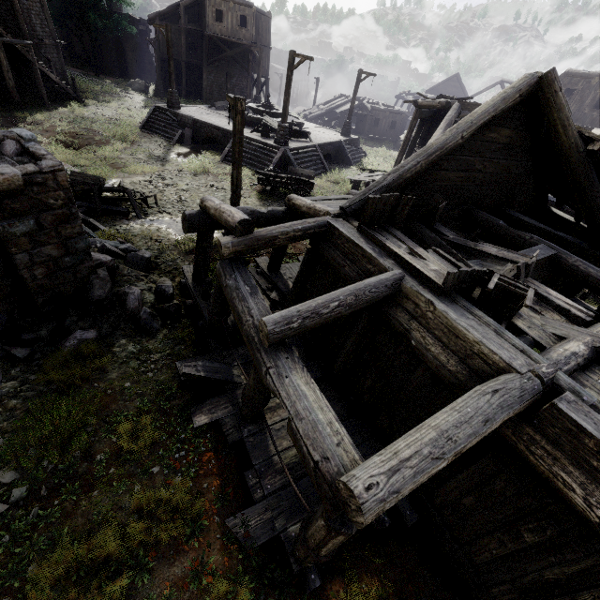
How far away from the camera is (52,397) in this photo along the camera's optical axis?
5203 millimetres

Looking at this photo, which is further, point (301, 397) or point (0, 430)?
point (0, 430)

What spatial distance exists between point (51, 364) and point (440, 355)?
23.1ft

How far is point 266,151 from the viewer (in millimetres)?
19031

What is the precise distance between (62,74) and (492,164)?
34.7 m

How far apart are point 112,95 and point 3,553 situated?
121 feet

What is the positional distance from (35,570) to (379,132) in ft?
140

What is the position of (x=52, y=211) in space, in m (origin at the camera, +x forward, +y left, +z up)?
(5.75, 4.73, 1.70)

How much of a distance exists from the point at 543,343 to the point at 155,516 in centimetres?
617

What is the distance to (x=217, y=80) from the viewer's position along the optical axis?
34344 millimetres

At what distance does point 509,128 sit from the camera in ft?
24.5

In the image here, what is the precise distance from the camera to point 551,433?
3262 mm

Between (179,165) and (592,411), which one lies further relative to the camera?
(179,165)

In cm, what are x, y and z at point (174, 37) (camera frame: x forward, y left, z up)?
(3306, 1379, 2888)

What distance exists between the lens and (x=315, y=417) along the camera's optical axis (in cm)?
351

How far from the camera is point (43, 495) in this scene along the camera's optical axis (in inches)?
164

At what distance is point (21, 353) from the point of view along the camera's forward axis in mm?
5938

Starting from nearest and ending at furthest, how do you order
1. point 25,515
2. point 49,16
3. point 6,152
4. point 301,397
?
1. point 301,397
2. point 25,515
3. point 6,152
4. point 49,16

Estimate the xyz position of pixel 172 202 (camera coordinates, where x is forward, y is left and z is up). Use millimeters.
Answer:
(13578, 5749, 4434)

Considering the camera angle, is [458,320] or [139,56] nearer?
[458,320]

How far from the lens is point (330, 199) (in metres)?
8.59

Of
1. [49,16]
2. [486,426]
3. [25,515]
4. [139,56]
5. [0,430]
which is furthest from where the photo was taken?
[139,56]

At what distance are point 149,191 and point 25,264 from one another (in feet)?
31.1
